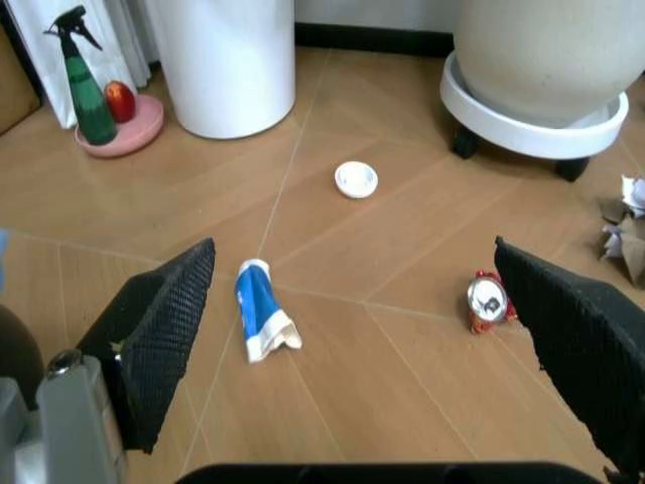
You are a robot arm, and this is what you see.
Please tell me the depth of the red can at (488, 298) as seen from the camera. [centimeters] Just the number. -> 48.2
Which would the camera see as farther away: point (404, 96) or the crushed blue-white can at (263, 322)? -> point (404, 96)
How much extra depth does the white disc at (355, 179) have over point (364, 388), in centimeters? Just the number. -> 24.2
30 cm — is point (493, 83) closer than that to the camera? Yes or no? -> no
camera to point (41, 239) distance pls
[centimeters] Just the number. -> 63.9
